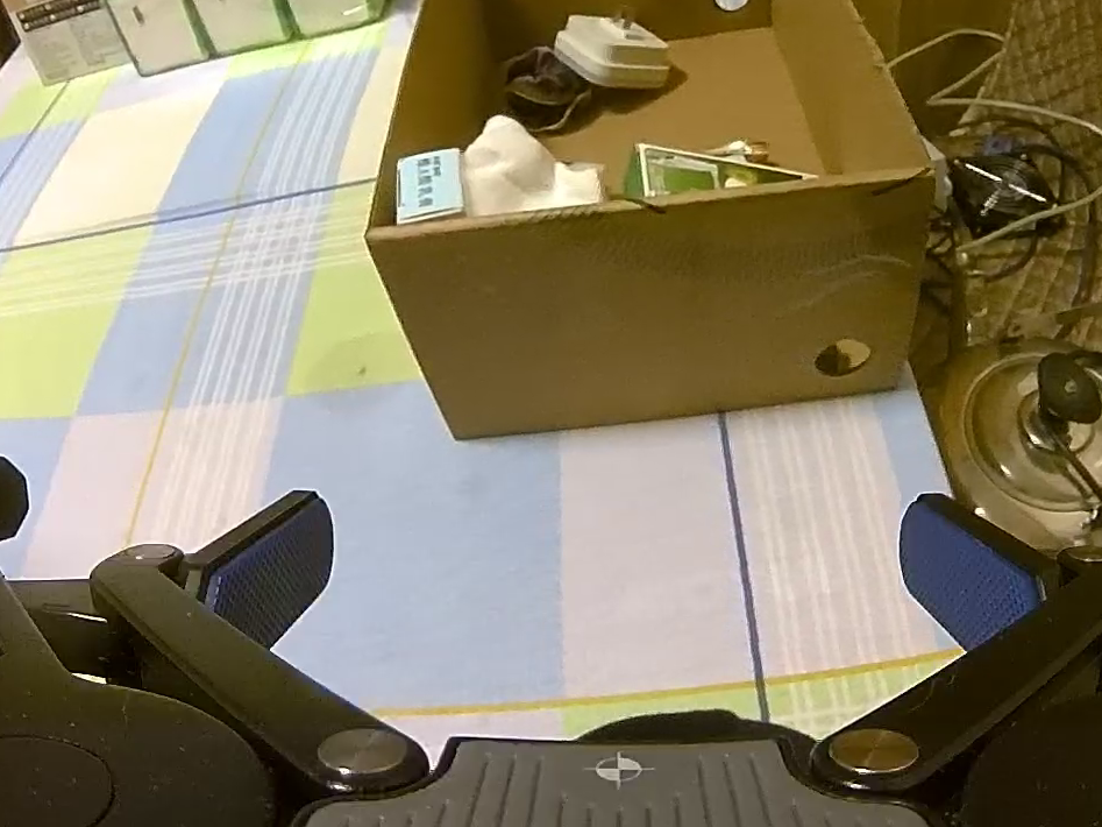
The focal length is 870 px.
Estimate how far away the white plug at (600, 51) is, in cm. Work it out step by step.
True size: about 7.8 cm
Endpoints: (552, 49), (670, 56)
Size in pixels = sqrt((670 - 552)^2 + (56 - 49)^2) = 118 px
Depth = focal length * true size / size in pixels = 870 * 7.8 / 118 = 57.5 cm
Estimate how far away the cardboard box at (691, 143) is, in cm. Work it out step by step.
True size: about 21.9 cm
Endpoints: (376, 185), (910, 115)
Size in pixels = sqrt((910 - 376)^2 + (185 - 115)^2) = 539 px
Depth = focal length * true size / size in pixels = 870 * 21.9 / 539 = 35.3 cm
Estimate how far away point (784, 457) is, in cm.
37.9
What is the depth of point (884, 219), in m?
0.316
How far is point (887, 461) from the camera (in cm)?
36.9
